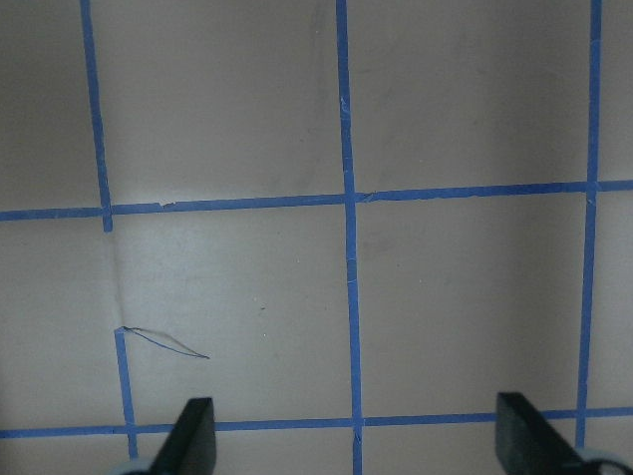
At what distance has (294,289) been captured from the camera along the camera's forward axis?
0.478m

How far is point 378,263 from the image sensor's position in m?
0.471

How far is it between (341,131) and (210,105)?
130mm

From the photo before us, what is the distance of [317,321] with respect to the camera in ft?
1.584

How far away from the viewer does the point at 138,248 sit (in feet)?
1.557

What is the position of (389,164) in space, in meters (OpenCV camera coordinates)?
(0.072, -0.073, 0.455)

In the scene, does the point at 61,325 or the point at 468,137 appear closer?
the point at 468,137

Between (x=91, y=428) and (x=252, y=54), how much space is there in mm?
433

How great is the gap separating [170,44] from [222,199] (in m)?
0.155

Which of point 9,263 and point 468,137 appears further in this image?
point 9,263

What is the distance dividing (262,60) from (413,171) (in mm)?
181

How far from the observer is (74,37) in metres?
0.443

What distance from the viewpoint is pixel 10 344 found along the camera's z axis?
0.494 metres

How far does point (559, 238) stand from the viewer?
1.518 ft

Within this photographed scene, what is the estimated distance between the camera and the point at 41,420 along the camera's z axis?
19.97 inches

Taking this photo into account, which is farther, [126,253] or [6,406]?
[6,406]

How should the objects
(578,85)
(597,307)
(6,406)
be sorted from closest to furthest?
(578,85)
(597,307)
(6,406)

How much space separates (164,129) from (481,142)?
31.2cm

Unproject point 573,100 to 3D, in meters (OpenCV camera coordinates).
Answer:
(0.249, -0.133, 0.441)

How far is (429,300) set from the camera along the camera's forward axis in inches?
18.75

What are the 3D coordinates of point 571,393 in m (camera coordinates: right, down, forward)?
(0.273, 0.167, 0.488)

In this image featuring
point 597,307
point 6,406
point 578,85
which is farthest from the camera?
point 6,406

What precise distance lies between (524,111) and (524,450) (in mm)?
395
